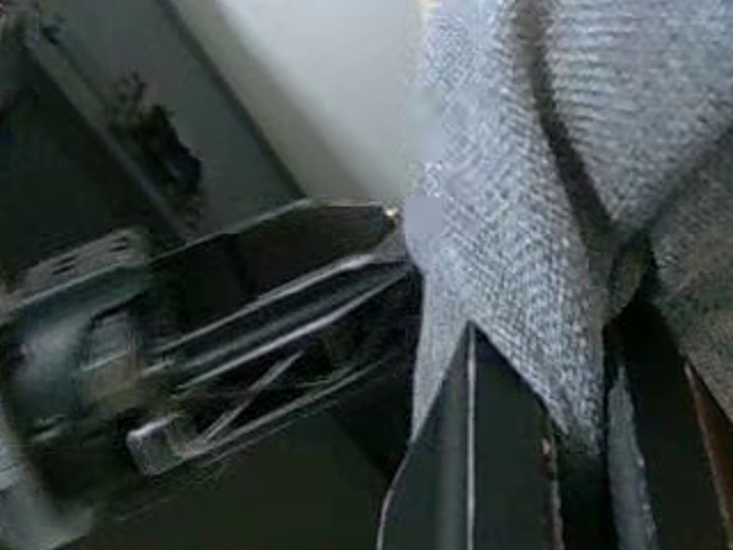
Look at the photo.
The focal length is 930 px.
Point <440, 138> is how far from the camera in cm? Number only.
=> 8.5
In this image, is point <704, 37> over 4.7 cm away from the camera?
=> Yes.
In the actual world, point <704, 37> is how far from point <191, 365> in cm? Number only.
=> 11.8
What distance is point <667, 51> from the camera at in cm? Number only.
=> 7.3
